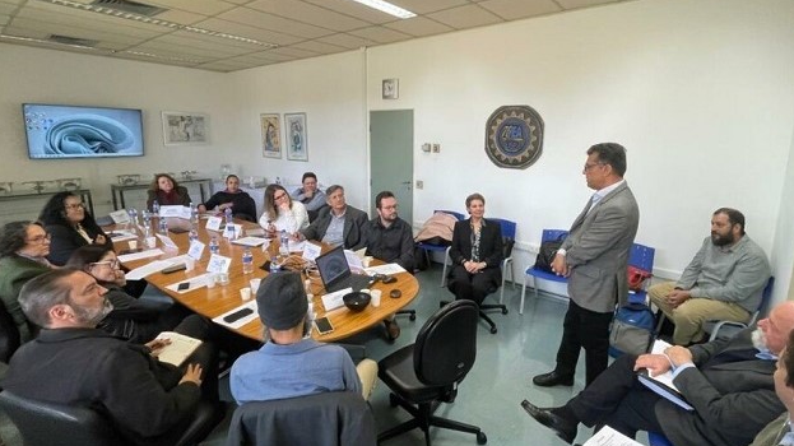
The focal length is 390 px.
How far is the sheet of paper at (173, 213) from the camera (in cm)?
436.3
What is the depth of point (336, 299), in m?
2.285
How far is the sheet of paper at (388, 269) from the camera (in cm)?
285.0
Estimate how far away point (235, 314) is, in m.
2.073
